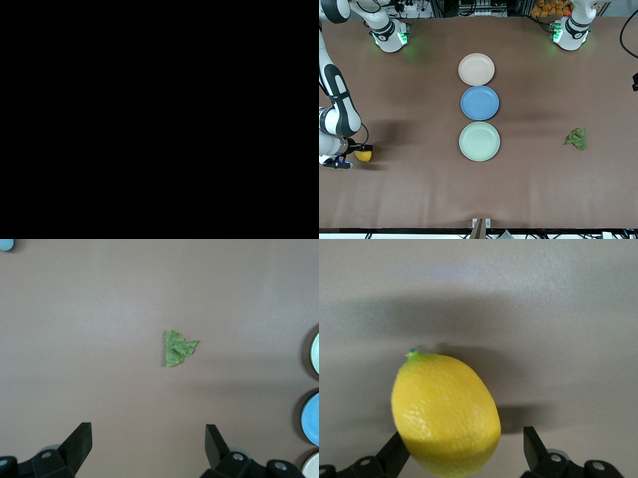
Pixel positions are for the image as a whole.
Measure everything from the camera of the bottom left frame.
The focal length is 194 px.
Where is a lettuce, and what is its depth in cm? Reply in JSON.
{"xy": [177, 346], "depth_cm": 59.3}
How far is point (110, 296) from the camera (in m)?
0.599
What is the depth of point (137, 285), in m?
0.590
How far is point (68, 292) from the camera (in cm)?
60.5
